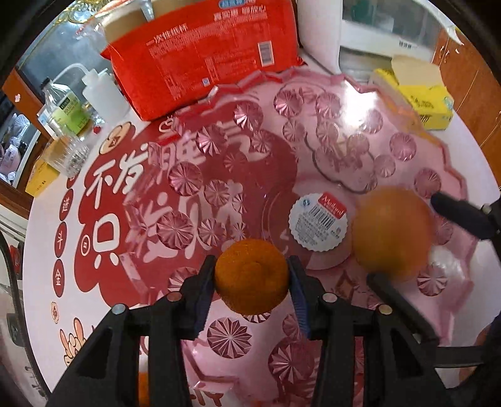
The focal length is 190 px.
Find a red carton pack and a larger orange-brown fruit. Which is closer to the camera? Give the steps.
Red carton pack: pixel (167, 64), depth ≈ 17.4 cm
Larger orange-brown fruit: pixel (251, 276), depth ≈ 8.8 cm
Comparison: 8.8 < 17.4
Answer: larger orange-brown fruit
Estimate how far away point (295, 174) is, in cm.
17.7
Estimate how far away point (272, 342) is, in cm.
13.0
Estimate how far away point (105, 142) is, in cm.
26.2
